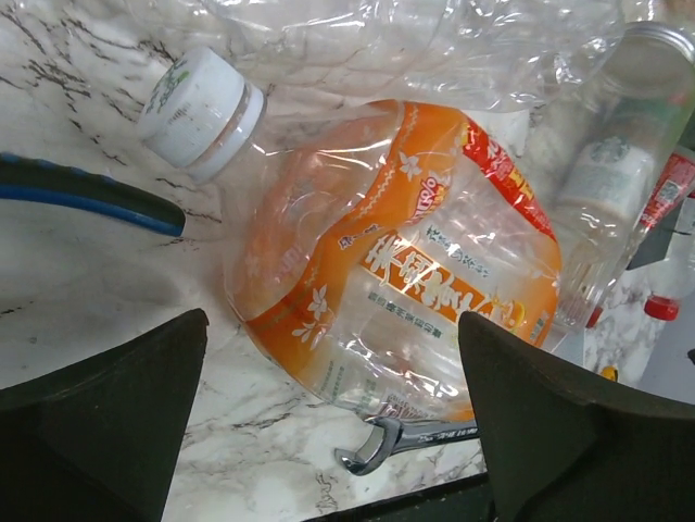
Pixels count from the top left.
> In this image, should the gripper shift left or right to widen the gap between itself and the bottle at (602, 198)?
left
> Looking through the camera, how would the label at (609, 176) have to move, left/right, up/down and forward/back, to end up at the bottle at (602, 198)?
left by 0.6 cm; down by 1.5 cm; back by 0.2 cm
